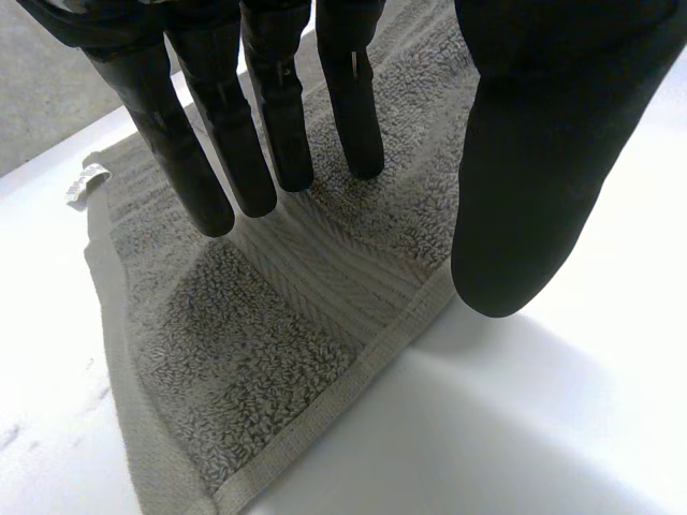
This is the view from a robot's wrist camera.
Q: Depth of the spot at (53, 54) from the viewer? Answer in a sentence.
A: It's 0.579 m away.
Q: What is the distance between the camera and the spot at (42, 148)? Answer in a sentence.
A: It's 0.603 m away.
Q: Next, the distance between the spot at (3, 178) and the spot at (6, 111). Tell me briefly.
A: Roughly 0.092 m.
